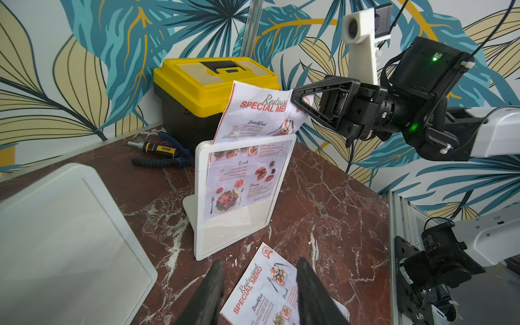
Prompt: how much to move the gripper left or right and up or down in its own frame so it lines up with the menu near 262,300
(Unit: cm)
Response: 0.6 cm right, then 25.8 cm down

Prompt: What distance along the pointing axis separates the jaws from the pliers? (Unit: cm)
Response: About 34.4 cm

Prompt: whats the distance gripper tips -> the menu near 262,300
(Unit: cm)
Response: About 28.4 cm

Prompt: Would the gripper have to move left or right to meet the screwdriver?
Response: Left

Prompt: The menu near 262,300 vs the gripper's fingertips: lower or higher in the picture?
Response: Lower

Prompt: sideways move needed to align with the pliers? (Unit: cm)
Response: 18.5 cm left

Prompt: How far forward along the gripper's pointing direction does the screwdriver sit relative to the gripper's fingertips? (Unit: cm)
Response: About 34.4 cm

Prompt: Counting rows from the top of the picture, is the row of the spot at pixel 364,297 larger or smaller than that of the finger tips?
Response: Larger

